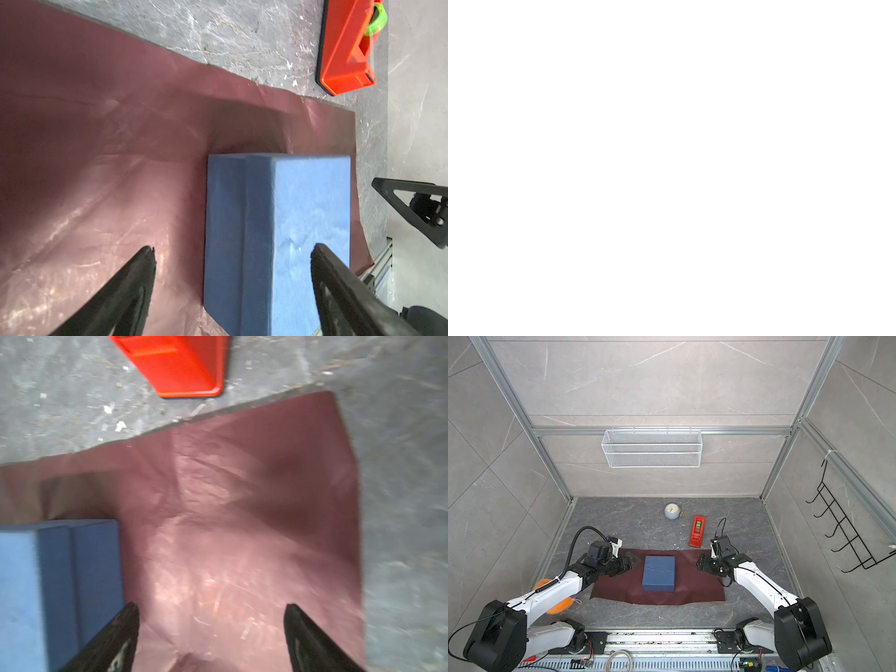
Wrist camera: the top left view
The gripper-frame move from the fingertips to the red tape dispenser @ (x=349, y=39) is 169mm to the right, 77mm up and 262mm forward.
From the end effector fingertips to the box @ (x=278, y=237) it is 50mm.
